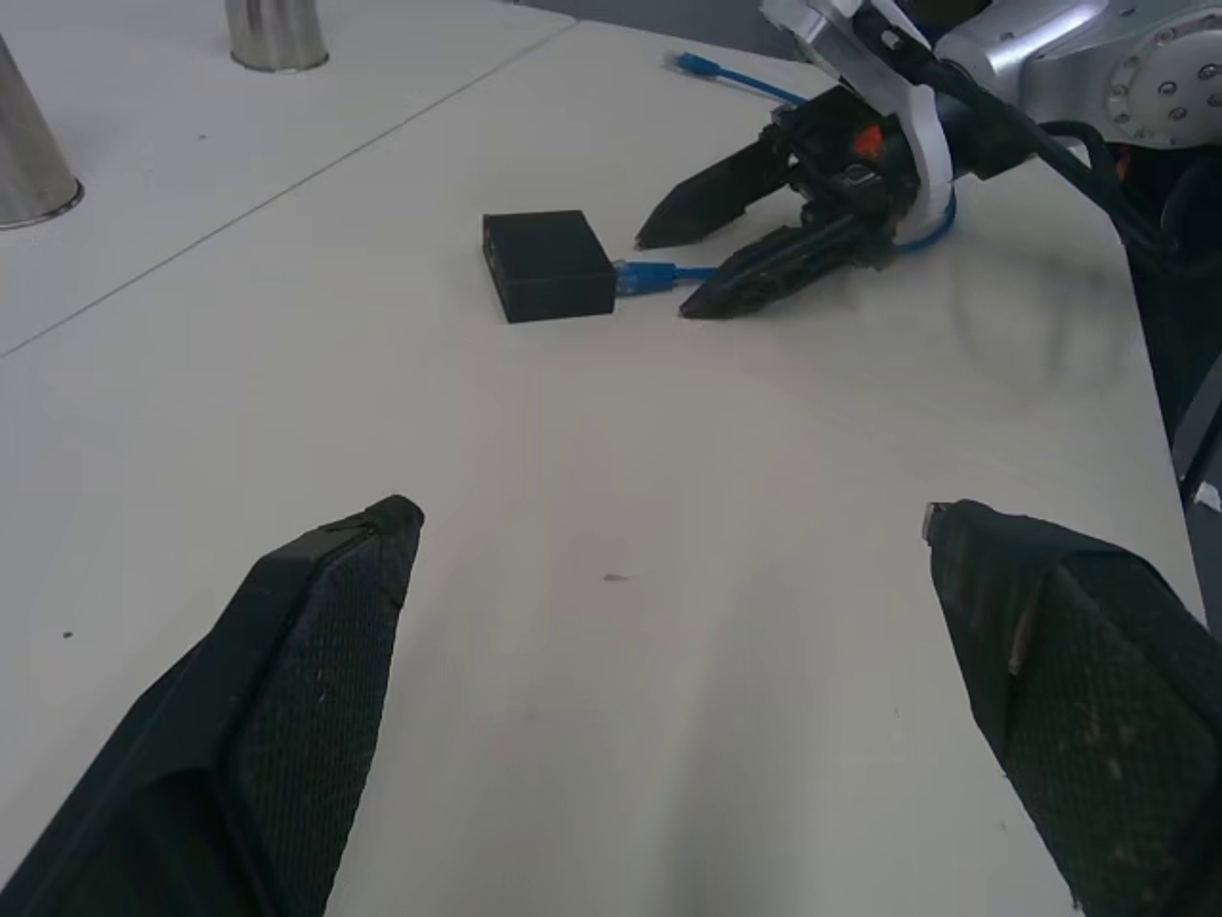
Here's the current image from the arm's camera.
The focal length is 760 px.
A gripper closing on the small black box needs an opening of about 4.7 cm.
